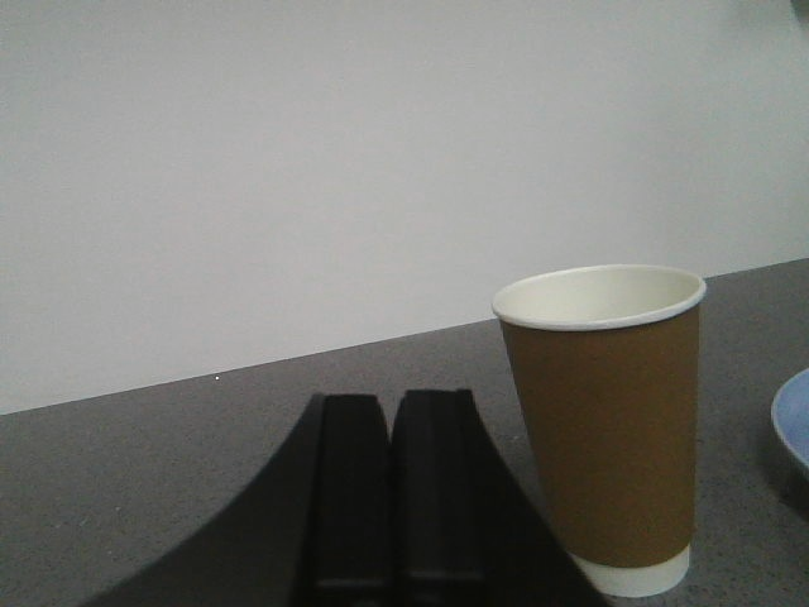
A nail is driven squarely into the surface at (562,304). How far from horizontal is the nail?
18°
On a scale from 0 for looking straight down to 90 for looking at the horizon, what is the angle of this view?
75°
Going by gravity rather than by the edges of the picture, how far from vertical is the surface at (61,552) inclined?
90°
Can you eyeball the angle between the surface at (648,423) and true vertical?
7°
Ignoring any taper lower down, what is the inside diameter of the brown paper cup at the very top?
3.3 inches
